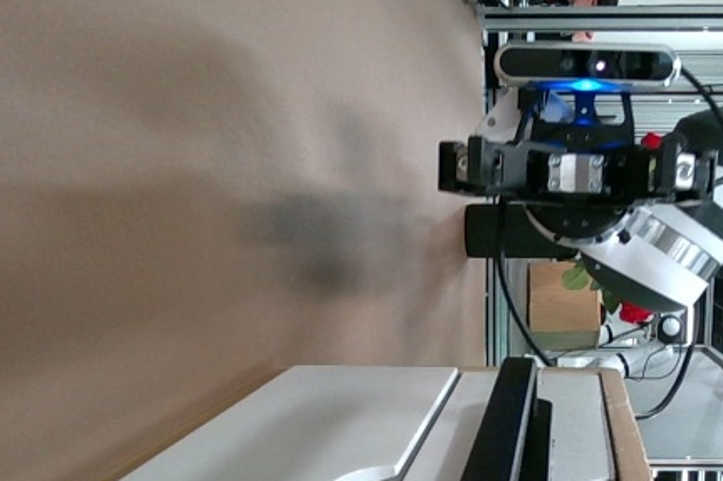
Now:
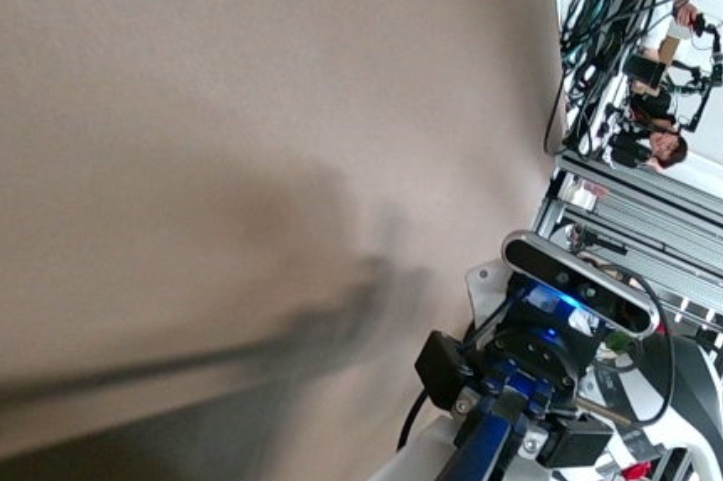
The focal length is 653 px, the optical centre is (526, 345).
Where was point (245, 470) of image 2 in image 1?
[283, 325]
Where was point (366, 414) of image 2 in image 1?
[395, 294]
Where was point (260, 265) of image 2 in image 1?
[180, 25]
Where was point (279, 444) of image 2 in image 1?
[310, 302]
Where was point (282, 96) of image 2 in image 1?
out of view
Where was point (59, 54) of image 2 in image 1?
out of view
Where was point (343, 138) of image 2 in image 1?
out of view
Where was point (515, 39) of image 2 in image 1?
out of view
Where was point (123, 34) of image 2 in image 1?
out of view
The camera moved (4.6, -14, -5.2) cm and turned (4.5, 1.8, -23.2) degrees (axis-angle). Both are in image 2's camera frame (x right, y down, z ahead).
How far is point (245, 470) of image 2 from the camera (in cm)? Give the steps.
Same point in image 1: (283, 325)
Lens distortion: small
With the camera's turn undone = (283, 325) rotated by (-4.5, -1.8, 23.2) degrees = (279, 276)
Parallax in y = 276 - 470 = -194 px
Pixels from centre = 276 - 345 = -69 px
Depth = (focal length * move down - pixels from centre * move ahead) / parallax = (653 * (-14) - (-69) * (-5.2)) / (-194) = (-9142 - 358.8) / (-194) = -9500.8 / (-194) = 49.0 cm
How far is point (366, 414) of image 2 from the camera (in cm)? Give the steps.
Same point in image 1: (395, 294)
Lens distortion: small
With the camera's turn undone = (395, 294) rotated by (-4.5, -1.8, 23.2) degrees = (395, 292)
Parallax in y = 292 - 414 = -122 px
Pixels from centre = 292 - 345 = -53 px
Depth = (focal length * move down - pixels from centre * move ahead) / parallax = (653 * (-14) - (-53) * (-5.2)) / (-122) = (-9142 - 275.6) / (-122) = -9417.6 / (-122) = 77.2 cm
